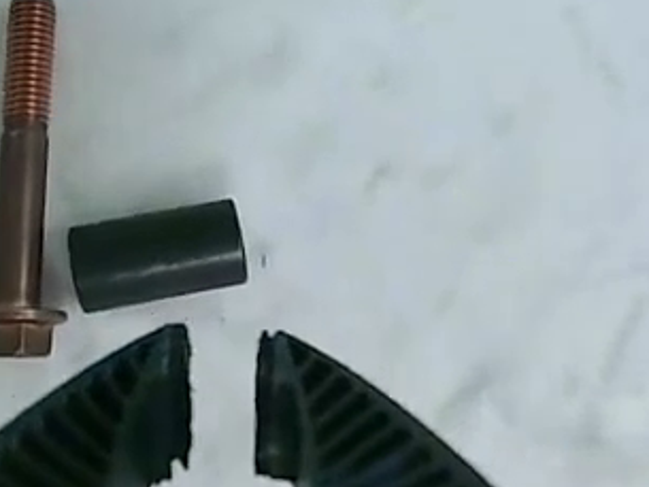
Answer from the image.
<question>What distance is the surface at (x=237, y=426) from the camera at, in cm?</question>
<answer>I'd estimate 20.1 cm.</answer>
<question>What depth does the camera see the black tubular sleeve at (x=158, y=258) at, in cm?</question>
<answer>It's 18.9 cm away.</answer>
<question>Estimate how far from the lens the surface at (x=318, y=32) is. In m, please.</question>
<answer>Around 0.209 m.</answer>
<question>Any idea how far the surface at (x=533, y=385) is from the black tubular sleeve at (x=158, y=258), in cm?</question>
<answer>I get 8.4 cm.</answer>
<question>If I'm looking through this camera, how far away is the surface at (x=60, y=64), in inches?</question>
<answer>8.0 in from the camera.</answer>
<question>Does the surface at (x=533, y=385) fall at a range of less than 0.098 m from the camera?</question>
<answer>no</answer>
